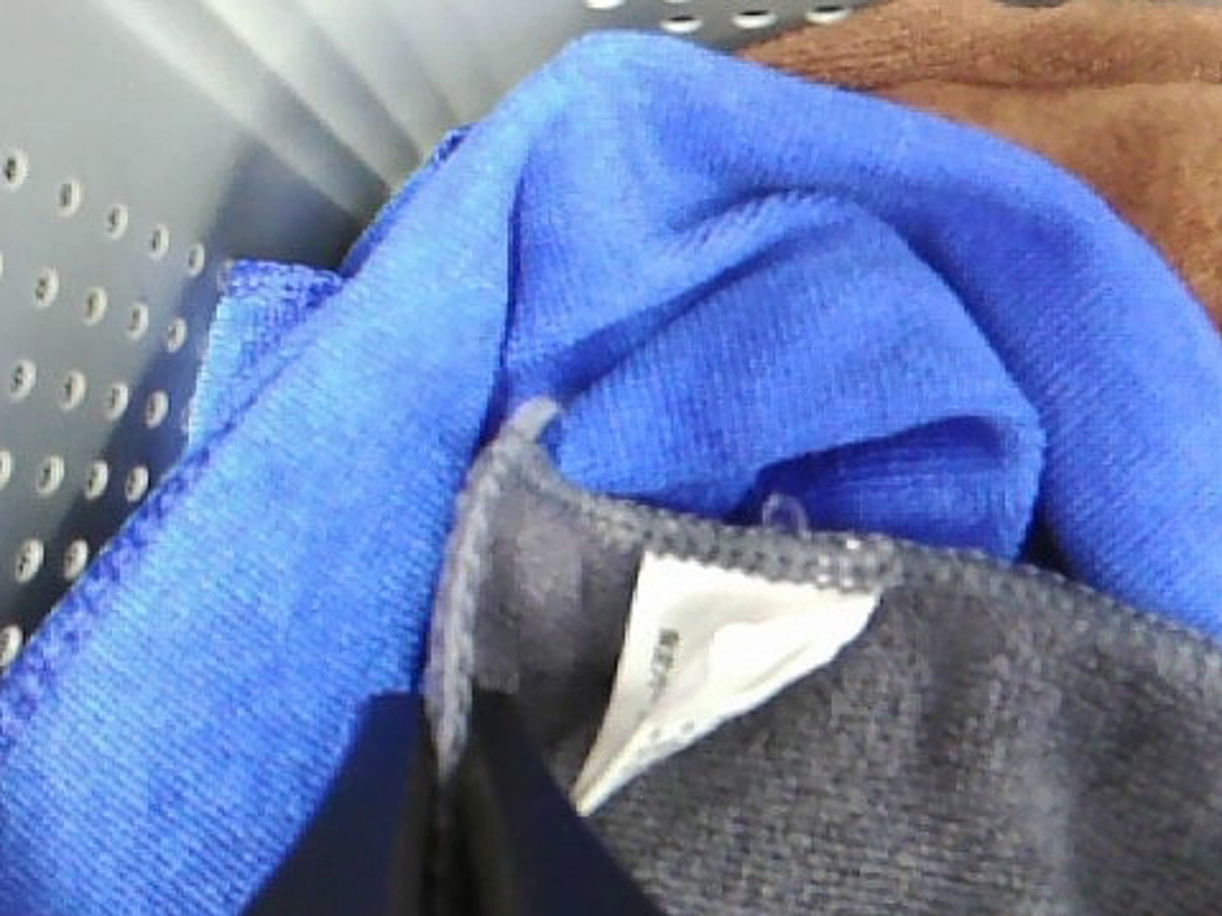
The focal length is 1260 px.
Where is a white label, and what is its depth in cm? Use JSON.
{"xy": [707, 667], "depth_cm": 12.9}
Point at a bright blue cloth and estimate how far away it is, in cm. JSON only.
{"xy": [644, 332], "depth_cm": 14.5}
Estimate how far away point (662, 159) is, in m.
0.15
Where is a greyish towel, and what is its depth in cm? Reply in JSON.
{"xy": [899, 820], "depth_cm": 12.4}
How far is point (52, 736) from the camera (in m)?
0.13
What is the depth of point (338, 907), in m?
0.08
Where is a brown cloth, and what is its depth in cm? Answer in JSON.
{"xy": [1103, 105], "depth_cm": 16.6}
